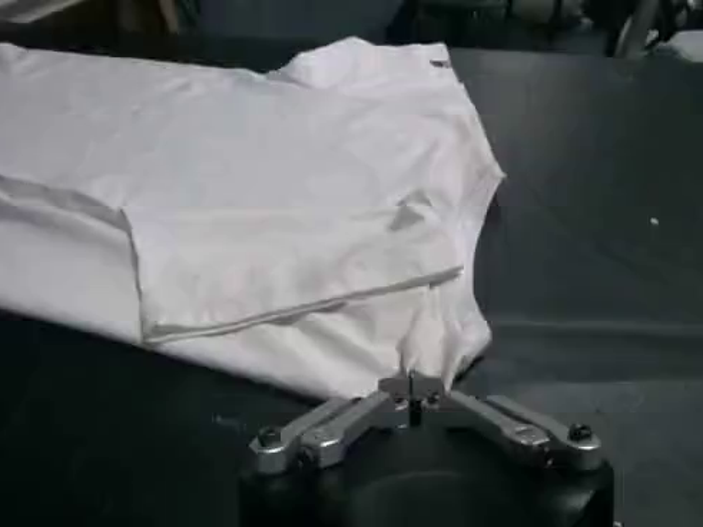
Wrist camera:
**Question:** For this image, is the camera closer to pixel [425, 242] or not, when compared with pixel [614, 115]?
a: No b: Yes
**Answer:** b

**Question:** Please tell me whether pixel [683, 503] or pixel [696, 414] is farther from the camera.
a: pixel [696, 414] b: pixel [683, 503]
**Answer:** a

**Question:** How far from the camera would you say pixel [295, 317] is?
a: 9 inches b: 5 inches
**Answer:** a

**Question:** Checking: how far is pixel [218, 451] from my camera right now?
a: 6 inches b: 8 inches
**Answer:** b

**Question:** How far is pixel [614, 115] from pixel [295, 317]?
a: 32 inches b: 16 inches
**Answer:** b

